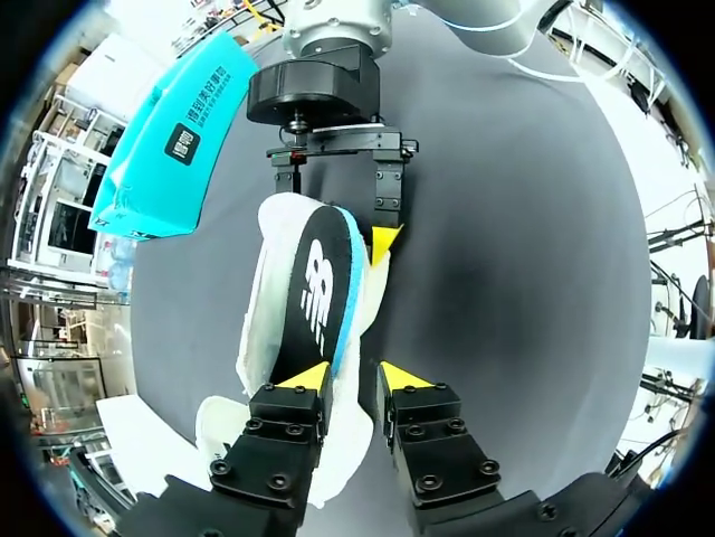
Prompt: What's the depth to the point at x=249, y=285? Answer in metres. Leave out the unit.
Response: 0.263

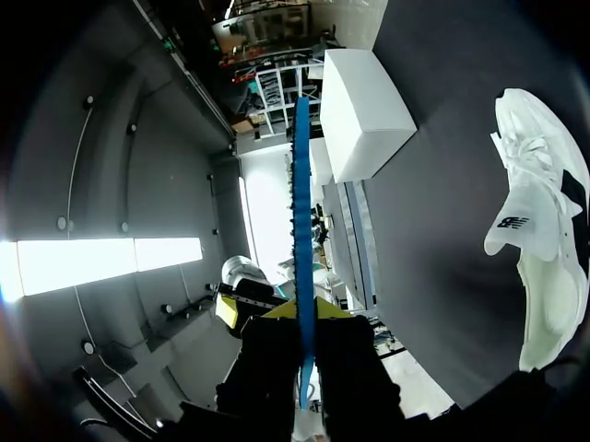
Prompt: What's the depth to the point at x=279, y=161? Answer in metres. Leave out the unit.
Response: 4.734

